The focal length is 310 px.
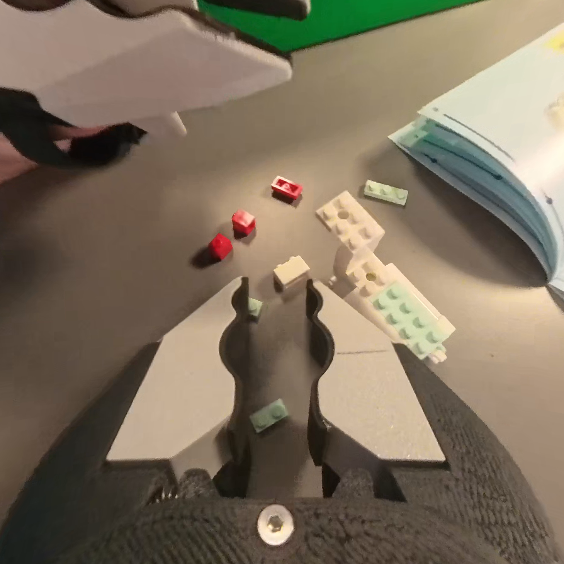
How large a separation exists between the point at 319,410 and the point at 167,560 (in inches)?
1.59

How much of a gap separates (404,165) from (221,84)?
0.471ft

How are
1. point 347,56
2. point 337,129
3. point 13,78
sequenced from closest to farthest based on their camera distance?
1. point 13,78
2. point 337,129
3. point 347,56

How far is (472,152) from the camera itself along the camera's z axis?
16.6 centimetres

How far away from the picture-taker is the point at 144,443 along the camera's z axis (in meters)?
0.06

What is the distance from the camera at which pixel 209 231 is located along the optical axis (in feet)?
0.57

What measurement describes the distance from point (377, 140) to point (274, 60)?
14.0cm

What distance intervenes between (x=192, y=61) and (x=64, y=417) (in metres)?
0.15

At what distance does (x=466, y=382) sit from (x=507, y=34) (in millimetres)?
257

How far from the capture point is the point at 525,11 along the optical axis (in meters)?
0.26

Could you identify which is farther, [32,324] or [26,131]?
[32,324]

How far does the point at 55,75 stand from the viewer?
0.267 ft

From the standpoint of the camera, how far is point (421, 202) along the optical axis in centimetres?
18.4

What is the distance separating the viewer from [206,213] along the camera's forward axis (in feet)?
0.59

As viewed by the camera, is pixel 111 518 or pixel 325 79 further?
pixel 325 79

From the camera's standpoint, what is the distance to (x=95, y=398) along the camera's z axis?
13.7cm

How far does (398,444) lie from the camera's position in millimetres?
64

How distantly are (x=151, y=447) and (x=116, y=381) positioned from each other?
0.03 metres

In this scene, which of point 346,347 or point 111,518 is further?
point 346,347

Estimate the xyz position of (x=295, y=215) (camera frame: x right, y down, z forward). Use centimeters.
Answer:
(0.8, -3.6, 18.0)

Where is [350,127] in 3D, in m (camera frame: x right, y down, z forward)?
(0.043, -0.096, 0.207)

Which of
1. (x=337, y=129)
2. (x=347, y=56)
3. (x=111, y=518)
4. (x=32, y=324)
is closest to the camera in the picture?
(x=111, y=518)

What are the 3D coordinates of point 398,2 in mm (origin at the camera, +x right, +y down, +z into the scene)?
(80, -189, 233)
